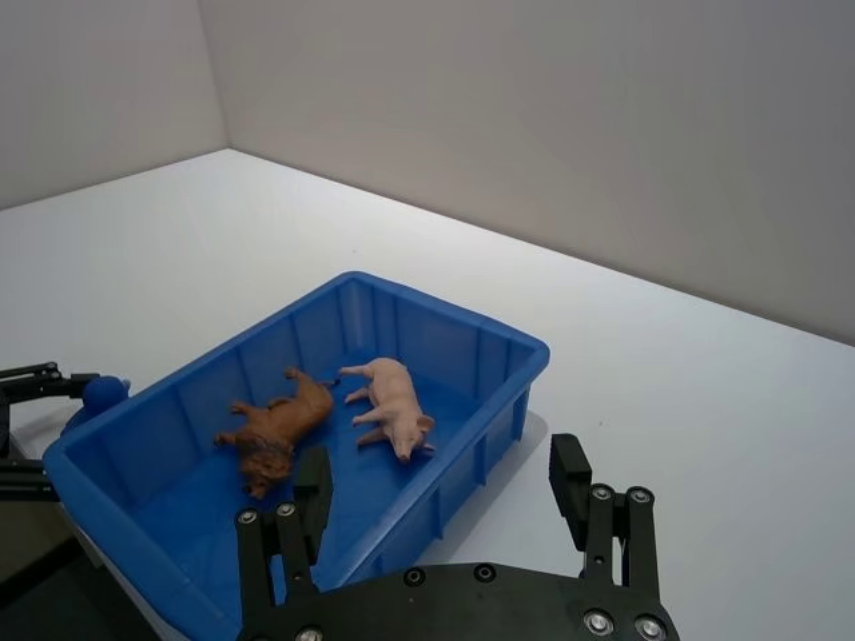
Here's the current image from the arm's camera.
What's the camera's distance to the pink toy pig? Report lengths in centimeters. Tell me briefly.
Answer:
Somewhere near 34cm.
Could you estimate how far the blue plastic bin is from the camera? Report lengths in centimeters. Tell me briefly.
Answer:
That's 32cm.
